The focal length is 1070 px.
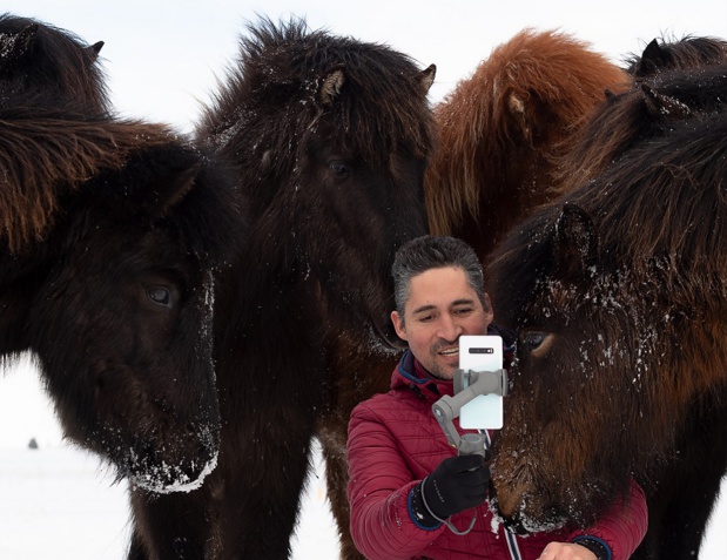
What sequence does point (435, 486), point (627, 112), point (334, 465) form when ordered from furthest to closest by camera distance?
1. point (334, 465)
2. point (627, 112)
3. point (435, 486)

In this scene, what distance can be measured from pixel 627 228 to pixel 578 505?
0.90m

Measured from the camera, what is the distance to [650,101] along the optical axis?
4473 mm

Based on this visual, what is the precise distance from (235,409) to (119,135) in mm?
1578

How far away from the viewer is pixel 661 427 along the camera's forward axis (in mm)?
3604

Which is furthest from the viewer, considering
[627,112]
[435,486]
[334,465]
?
[334,465]

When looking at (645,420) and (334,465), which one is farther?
(334,465)

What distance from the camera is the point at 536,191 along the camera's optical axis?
5.95 metres

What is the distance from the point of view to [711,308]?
3.44 meters

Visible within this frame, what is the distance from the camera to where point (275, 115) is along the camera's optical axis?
514 cm

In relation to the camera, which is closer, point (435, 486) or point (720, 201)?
point (435, 486)

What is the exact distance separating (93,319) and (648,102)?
95.4 inches

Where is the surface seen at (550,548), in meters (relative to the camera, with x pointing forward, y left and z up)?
(2.99, -0.52, -0.75)

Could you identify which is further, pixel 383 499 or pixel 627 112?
pixel 627 112

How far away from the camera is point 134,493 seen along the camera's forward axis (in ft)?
17.0

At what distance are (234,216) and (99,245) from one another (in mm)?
565

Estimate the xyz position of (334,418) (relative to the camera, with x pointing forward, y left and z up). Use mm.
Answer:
(5941, 163, -770)

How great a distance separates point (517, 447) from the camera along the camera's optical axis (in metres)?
3.35

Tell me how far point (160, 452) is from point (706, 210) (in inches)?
84.7

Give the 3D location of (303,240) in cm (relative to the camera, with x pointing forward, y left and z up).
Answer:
(503, 28, 19)

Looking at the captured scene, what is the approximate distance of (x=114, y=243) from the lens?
4012mm

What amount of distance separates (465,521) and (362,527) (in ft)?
1.25

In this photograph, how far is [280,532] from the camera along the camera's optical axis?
514 centimetres
